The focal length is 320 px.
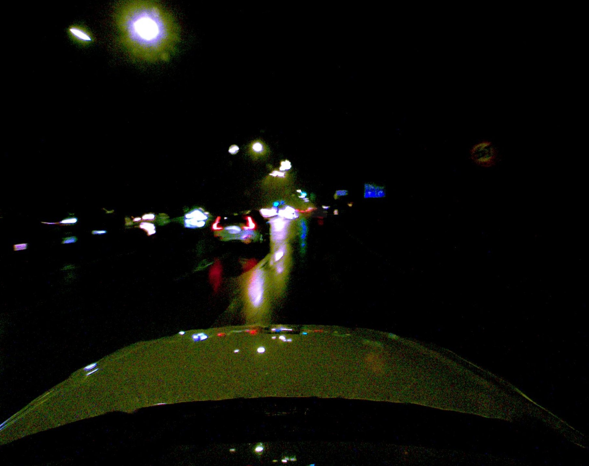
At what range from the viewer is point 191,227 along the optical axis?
2235 cm

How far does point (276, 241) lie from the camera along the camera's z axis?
14635 millimetres

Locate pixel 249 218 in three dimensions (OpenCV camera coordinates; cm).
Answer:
(-166, -52, 1133)

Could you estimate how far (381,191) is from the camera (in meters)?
18.2

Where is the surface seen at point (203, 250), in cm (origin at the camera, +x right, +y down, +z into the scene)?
(-334, 60, 1131)

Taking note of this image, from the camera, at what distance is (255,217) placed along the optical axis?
1112cm

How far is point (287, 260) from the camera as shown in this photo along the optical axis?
9.52 metres

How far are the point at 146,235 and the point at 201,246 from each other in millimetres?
4934

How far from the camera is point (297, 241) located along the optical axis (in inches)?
593

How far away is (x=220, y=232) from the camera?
36.4 ft

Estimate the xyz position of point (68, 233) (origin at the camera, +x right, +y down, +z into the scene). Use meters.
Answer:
(-13.49, 0.06, 17.97)

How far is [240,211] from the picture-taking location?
11.9 metres

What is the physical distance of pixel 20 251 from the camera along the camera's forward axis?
30.9ft
